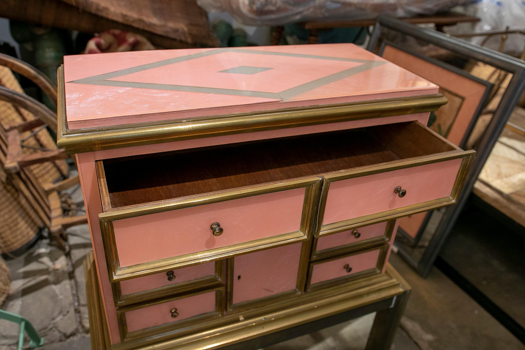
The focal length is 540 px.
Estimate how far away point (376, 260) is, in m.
1.397
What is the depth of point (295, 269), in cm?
126.9
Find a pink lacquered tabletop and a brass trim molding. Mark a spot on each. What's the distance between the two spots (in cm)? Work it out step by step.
Pink lacquered tabletop: at (224, 83), depth ≈ 109.2 cm
Brass trim molding: at (230, 121), depth ≈ 98.7 cm
Offset across the image ≈ 9.0 cm
Depth offset = 109.2 - 98.7 = 10.5 cm
Total distance = √(offset across the image² + depth offset²) = √(9.0² + 10.5²) = 13.8 cm
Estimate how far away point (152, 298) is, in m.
1.144
